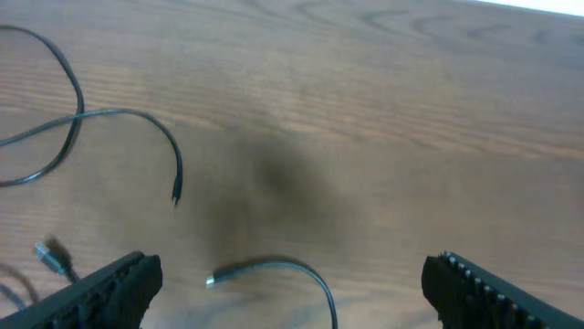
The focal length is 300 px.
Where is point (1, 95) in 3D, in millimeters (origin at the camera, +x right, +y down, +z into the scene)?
(-336, -80, 338)

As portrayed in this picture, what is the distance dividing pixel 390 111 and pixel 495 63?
237 mm

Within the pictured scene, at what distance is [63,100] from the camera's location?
0.346 m

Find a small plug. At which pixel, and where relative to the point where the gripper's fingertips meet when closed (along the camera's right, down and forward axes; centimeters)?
[212, 280], offset (-7.7, 7.5, 18.4)

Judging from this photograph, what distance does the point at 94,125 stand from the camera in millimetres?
336

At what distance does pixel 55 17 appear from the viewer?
15.83 inches

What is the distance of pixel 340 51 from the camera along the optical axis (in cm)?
45.0

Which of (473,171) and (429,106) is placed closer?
(473,171)

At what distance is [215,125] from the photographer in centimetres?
35.9

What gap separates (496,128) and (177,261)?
45.1 centimetres

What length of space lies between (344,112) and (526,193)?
25.6 centimetres

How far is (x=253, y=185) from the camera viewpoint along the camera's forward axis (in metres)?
0.331

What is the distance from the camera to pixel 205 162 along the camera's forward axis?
33.5cm

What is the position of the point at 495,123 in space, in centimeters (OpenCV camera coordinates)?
(29.3, -6.0, 42.7)

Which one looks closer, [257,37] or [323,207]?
[323,207]

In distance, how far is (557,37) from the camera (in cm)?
54.8

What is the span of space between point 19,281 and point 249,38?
381mm

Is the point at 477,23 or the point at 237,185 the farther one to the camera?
the point at 477,23
